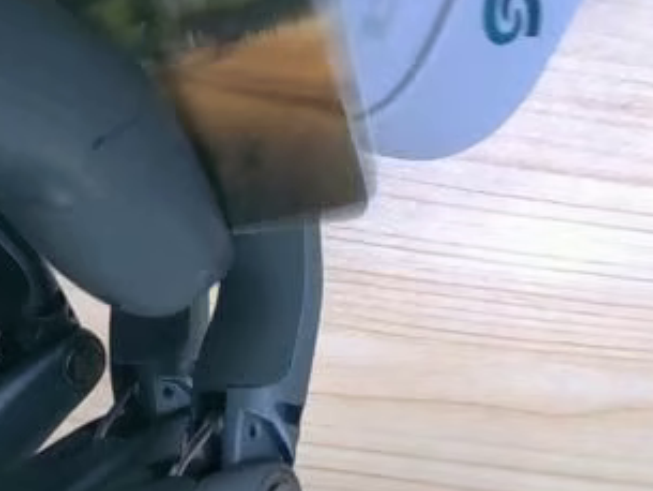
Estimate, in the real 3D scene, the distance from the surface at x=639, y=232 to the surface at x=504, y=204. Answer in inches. 1.2
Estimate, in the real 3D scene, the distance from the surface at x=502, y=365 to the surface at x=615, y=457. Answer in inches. 1.8
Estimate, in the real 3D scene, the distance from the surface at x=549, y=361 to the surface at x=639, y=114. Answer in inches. 2.5
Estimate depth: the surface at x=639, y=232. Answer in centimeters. 20.8
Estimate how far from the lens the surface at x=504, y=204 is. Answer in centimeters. 20.4
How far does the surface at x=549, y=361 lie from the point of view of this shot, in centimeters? 22.8
